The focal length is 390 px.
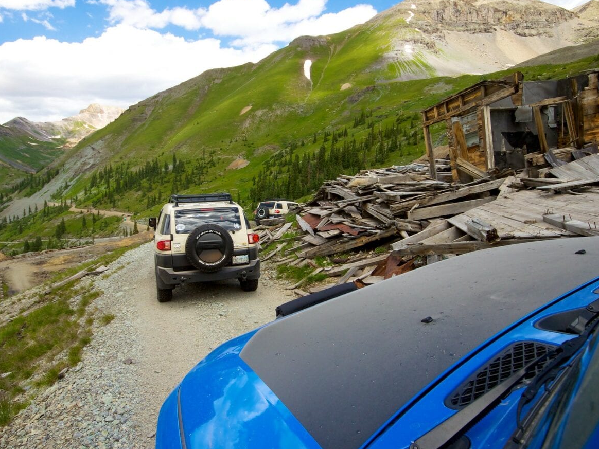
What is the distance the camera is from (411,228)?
10992 mm

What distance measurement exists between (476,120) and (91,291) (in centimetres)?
1630

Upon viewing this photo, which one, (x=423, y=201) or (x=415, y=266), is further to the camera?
(x=423, y=201)

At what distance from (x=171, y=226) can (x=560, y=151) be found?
1280 centimetres

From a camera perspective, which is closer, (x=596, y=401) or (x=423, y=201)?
(x=596, y=401)

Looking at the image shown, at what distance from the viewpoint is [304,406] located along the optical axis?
1.98m

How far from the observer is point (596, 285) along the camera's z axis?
2.41 metres

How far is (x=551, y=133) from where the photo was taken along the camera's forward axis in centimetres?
1694

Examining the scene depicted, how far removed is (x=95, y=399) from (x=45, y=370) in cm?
219

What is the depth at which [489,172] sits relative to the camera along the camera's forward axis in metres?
13.7

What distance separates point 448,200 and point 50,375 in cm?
1065

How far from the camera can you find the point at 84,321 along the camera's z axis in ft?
30.4

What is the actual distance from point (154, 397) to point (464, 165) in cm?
1431

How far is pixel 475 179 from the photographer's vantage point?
15.2 m

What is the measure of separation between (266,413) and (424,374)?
815 millimetres

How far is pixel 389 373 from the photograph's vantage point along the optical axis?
2070 millimetres

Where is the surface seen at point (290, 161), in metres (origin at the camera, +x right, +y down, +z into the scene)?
(-1.93, -12.01, 73.42)

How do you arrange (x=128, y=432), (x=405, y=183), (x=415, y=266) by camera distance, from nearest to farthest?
(x=128, y=432) < (x=415, y=266) < (x=405, y=183)

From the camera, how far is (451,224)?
389 inches

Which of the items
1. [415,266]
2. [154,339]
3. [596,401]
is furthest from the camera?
[415,266]

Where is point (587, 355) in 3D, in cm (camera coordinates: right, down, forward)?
(74, 34, 108)

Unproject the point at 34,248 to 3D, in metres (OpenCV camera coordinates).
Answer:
(-48.65, 4.42, 67.50)

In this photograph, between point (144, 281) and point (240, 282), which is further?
point (144, 281)
